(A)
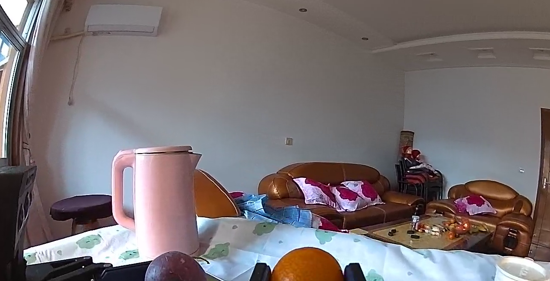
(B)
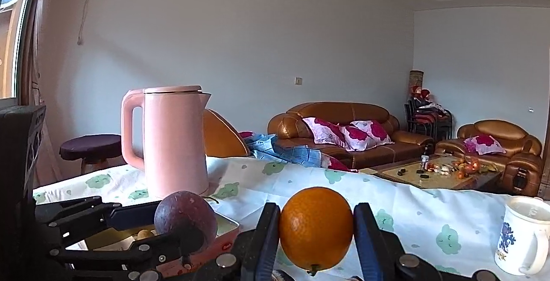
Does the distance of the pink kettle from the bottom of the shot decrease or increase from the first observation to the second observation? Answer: increase
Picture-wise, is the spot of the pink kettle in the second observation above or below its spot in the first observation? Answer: above
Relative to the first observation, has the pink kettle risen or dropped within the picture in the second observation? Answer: risen
